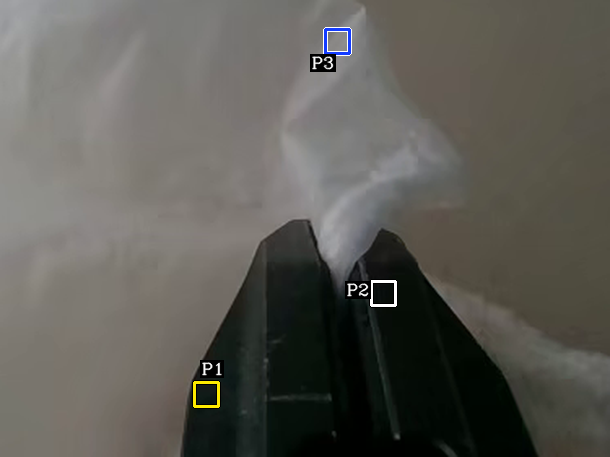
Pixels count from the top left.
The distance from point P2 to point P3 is 0.071 metres.
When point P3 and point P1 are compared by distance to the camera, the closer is point P1.
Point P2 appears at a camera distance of 0.072 metres.
